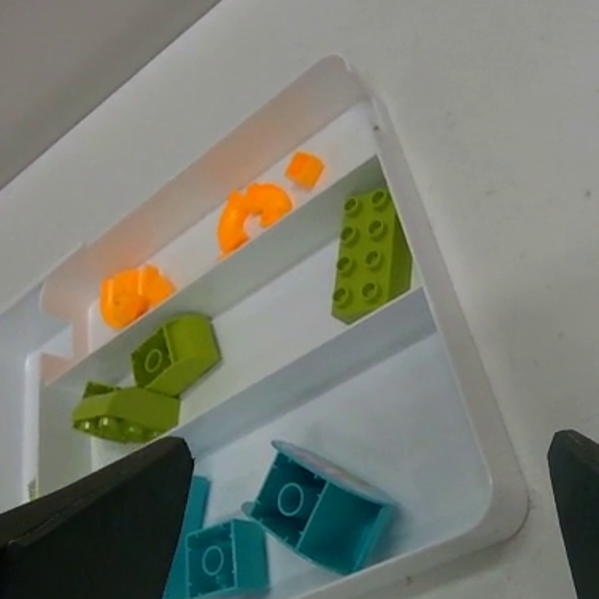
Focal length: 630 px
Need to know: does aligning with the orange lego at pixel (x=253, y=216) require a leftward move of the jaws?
yes
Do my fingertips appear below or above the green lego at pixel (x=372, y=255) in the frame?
The fingertips appear below the green lego at pixel (x=372, y=255) in the frame.
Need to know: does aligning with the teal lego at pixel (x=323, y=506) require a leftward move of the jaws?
yes
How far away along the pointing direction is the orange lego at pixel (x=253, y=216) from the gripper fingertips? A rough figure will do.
23 cm from the fingertips.
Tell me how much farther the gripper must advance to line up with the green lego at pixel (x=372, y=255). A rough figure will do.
It's 15 cm.
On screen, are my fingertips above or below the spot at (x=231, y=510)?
The fingertips appear above the spot at (x=231, y=510) in the camera image.
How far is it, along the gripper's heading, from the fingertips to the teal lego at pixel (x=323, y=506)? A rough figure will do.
Roughly 4 cm.
